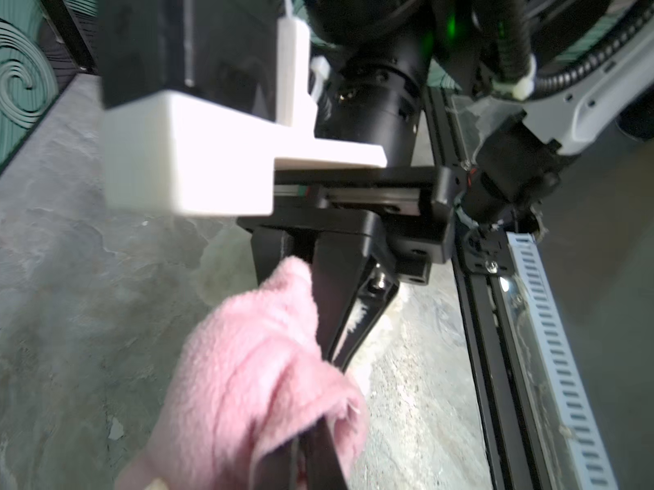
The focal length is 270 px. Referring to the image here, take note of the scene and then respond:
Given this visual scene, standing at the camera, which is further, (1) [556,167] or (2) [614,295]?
(2) [614,295]

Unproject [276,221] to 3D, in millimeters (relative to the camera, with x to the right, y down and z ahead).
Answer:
(-23, -9, 120)

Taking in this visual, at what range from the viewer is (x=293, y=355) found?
0.077 meters

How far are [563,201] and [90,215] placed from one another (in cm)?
75.4

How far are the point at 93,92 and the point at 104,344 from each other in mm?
479

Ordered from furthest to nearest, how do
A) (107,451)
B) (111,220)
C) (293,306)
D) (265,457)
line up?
1. (111,220)
2. (107,451)
3. (293,306)
4. (265,457)

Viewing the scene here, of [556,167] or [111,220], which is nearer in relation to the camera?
[556,167]

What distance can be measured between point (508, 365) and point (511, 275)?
0.380 ft

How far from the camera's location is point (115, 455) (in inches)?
9.89

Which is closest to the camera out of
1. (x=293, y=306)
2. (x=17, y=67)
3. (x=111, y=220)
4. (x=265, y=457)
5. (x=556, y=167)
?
(x=265, y=457)

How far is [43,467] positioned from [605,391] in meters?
0.625

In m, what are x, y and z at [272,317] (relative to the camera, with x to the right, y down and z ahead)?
(-0.019, 0.023, 0.091)

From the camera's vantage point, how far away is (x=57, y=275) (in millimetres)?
323

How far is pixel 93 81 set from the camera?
507 millimetres

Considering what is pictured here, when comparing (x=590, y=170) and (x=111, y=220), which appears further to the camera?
(x=590, y=170)

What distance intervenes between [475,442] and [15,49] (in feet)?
2.915

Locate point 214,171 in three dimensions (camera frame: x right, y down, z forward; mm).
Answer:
(-23, -14, 53)

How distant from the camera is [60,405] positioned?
261 mm

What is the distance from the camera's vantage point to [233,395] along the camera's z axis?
0.214ft

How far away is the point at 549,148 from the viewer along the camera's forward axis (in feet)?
1.055

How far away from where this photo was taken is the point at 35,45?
18.15 inches

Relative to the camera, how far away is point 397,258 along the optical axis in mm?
141

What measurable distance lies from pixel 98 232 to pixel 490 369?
0.550 m
